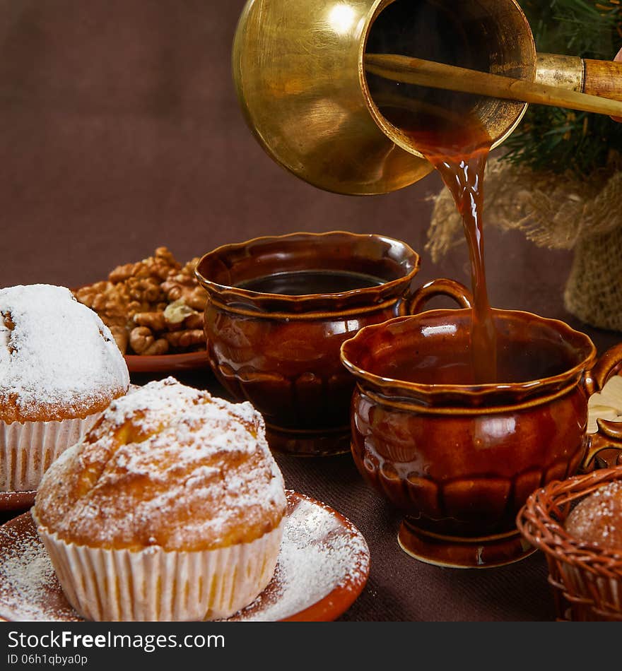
Ignore everything else; how wide is the muffin with powdered sugar at x=165, y=509?
a. 0.03 m b. 0.07 m c. 0.05 m
Answer: b
Is the breadth of the glazed clay mug at x=300, y=325 smaller than 0.12 m?
a. Yes b. No
Answer: a
The glazed clay mug at x=300, y=325 and the muffin with powdered sugar at x=165, y=509: which of them is farther from the lens?
a. the muffin with powdered sugar b. the glazed clay mug
Answer: b
Which is further into the scene, the paper cupcake liner at x=162, y=579 or the ceramic cup handle at x=439, y=291?
a. the paper cupcake liner b. the ceramic cup handle
Answer: b
